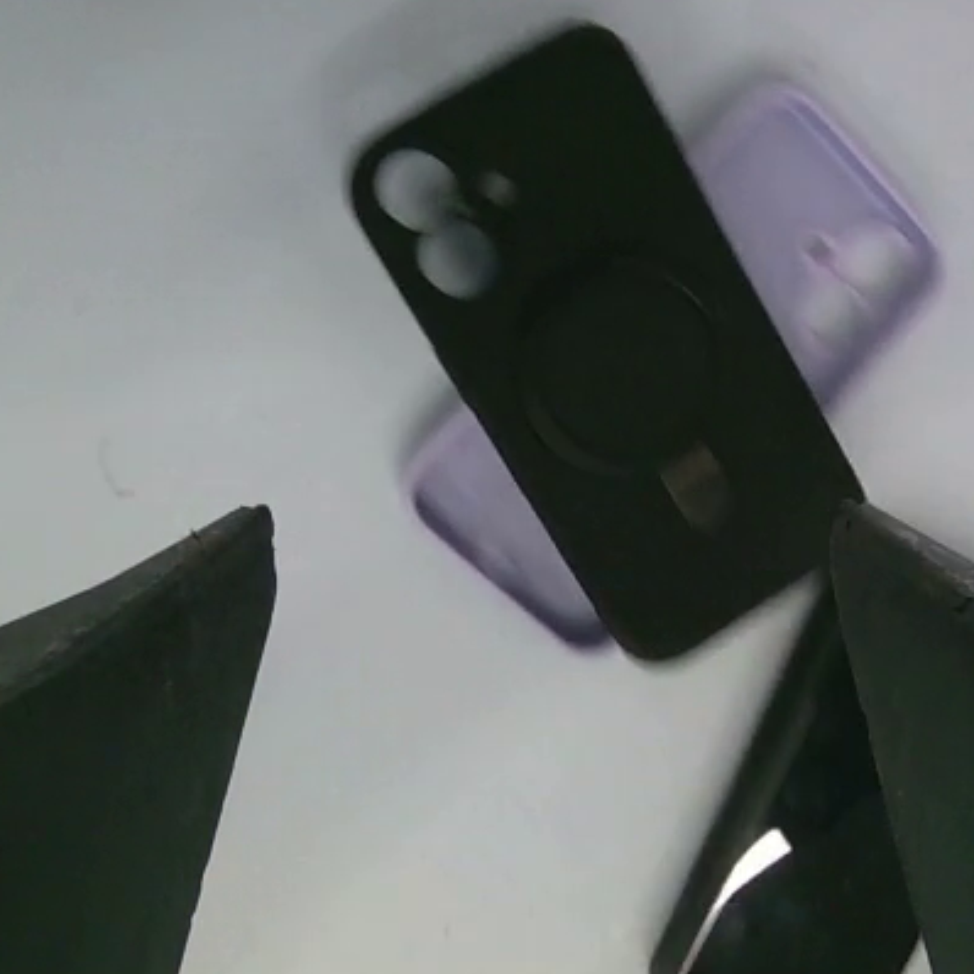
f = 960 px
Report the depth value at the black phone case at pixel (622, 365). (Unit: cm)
23.4 centimetres.

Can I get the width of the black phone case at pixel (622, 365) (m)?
0.074 metres.

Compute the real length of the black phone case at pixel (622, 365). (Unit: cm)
14.7 centimetres.

